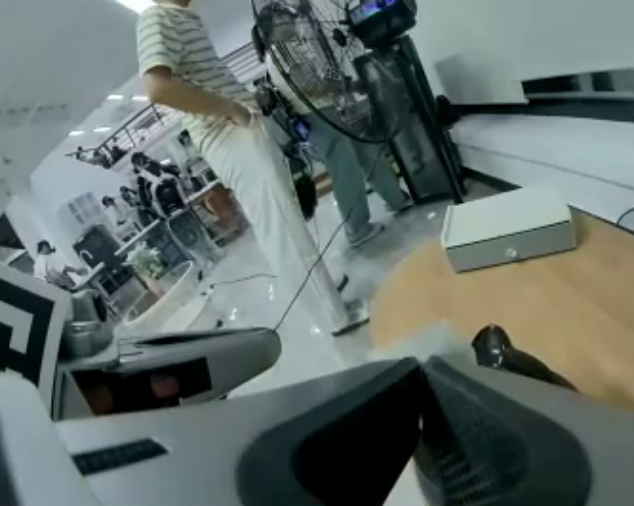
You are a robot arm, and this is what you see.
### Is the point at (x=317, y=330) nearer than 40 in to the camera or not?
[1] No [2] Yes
[1]

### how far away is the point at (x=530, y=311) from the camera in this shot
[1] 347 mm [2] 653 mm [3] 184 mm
[1]

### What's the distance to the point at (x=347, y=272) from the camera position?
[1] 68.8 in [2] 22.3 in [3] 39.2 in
[1]

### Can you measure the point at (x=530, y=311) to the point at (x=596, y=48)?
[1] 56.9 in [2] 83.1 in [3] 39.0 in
[3]

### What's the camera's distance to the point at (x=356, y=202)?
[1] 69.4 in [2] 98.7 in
[1]

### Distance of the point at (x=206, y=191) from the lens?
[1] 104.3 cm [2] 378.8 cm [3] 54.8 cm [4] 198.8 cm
[2]

